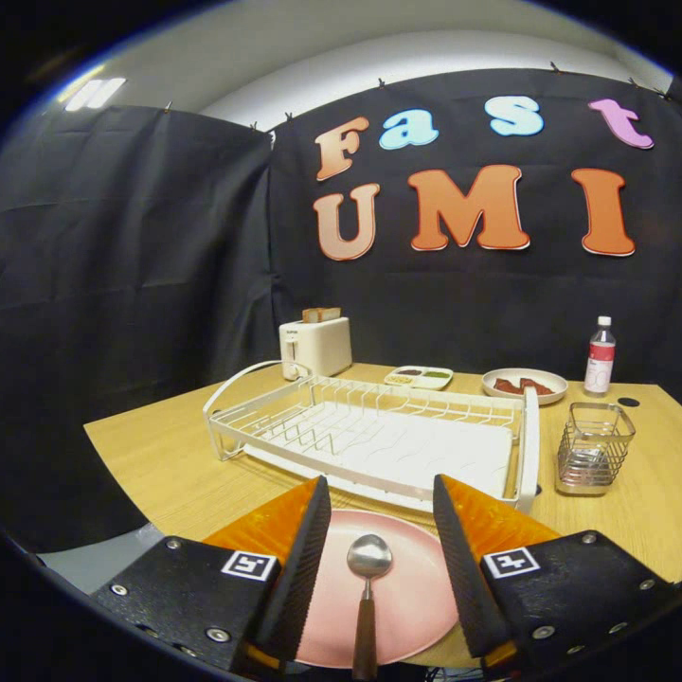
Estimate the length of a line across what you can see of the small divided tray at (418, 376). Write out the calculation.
Actual size: about 14.3 cm
Edge pixels: (389, 373), (451, 380)
Size in pixels = sqrt((451 - 389)^2 + (380 - 373)^2) = 62 px
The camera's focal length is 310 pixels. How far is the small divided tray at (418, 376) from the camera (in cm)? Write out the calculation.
Depth = focal length * actual size / size in pixels = 310 * 14.3 / 62 = 71.5 cm
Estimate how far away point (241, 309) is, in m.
1.053
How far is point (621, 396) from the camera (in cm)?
50.5
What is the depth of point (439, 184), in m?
0.751
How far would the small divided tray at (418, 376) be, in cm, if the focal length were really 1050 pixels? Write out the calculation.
Depth = focal length * actual size / size in pixels = 1050 * 14.3 / 62 = 242.2 cm
